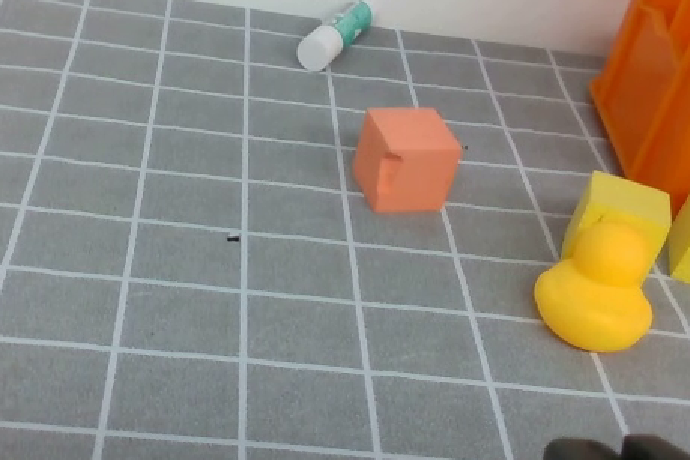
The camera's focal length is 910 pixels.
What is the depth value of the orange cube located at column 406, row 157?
0.424 meters

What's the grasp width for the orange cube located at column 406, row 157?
0.053 meters

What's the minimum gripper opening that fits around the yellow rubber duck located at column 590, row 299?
0.052 meters

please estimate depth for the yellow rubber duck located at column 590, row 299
0.381 meters

